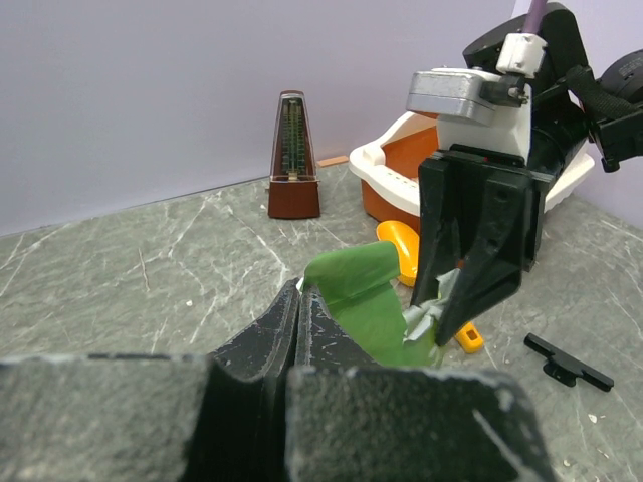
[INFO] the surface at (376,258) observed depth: 18 centimetres
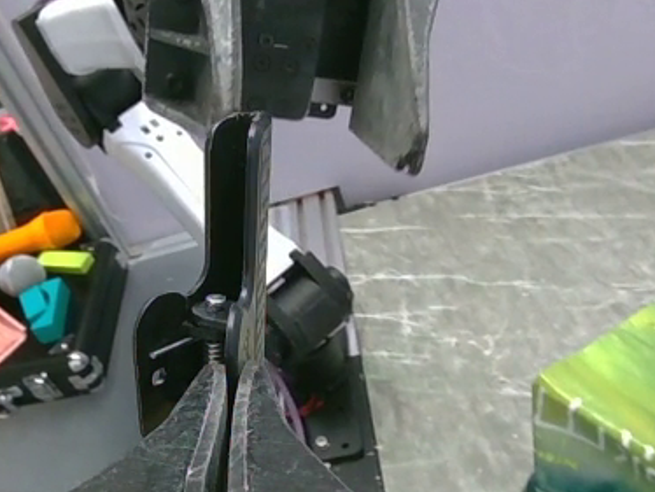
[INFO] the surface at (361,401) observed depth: 65 centimetres
